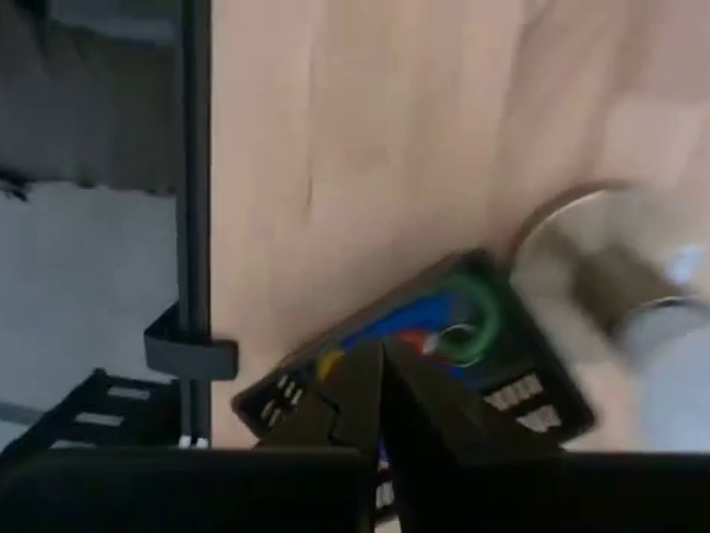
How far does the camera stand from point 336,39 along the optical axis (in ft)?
0.790

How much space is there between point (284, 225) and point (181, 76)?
97mm

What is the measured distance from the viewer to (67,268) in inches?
47.02

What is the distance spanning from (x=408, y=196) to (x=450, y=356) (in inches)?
3.48

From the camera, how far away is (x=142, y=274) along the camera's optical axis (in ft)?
3.883

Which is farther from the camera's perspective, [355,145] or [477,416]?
[355,145]

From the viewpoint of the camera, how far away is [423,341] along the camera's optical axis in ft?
0.816

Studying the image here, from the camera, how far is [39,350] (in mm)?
1304

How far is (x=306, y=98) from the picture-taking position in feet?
0.826

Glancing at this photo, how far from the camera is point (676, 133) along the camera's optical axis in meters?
0.240

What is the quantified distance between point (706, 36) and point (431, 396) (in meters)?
0.248

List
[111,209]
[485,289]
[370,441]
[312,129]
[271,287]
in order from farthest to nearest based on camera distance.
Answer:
[111,209] → [271,287] → [312,129] → [485,289] → [370,441]

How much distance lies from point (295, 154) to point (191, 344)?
138mm

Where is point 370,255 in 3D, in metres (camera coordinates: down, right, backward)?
(-0.006, 0.009, -0.278)

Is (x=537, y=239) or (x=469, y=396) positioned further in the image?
(x=537, y=239)

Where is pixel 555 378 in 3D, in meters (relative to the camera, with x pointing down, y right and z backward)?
(0.057, 0.103, -0.247)

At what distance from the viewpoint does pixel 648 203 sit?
0.808ft
